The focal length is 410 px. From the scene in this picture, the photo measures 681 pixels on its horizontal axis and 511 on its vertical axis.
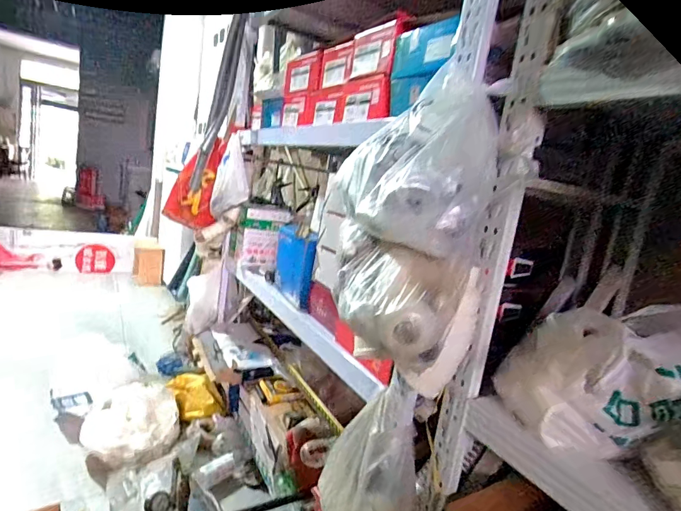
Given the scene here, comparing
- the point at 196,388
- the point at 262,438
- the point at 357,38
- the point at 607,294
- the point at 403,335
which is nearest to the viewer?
the point at 403,335

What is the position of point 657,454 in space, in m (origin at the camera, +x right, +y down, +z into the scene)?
(0.369, 0.231, 0.478)

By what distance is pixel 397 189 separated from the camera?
0.469 m

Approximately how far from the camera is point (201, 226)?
1639mm

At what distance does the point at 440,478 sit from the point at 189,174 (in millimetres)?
1360

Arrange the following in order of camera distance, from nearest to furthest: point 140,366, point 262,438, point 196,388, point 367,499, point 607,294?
1. point 367,499
2. point 607,294
3. point 262,438
4. point 196,388
5. point 140,366

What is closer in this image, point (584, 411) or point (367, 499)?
point (584, 411)

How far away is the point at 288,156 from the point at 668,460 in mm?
2110

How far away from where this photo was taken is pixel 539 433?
1.816 feet

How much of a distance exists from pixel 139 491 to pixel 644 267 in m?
1.267

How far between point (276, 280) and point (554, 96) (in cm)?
92.4

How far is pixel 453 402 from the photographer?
0.665 m

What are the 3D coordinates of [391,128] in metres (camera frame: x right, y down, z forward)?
(0.071, -0.178, 0.577)

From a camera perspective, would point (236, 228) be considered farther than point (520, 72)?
Yes

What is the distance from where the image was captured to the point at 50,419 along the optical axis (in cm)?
144.5

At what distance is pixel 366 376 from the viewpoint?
0.798m

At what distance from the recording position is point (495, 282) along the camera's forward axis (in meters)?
0.603

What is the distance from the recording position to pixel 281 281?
1220 millimetres

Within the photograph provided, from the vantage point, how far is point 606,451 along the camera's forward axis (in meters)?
0.514

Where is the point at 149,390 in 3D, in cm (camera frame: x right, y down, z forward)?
(-65.8, 46.7, 141.9)

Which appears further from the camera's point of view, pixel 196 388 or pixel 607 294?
pixel 196 388

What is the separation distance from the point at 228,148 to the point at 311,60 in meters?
0.576

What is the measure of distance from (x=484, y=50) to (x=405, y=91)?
0.652 ft
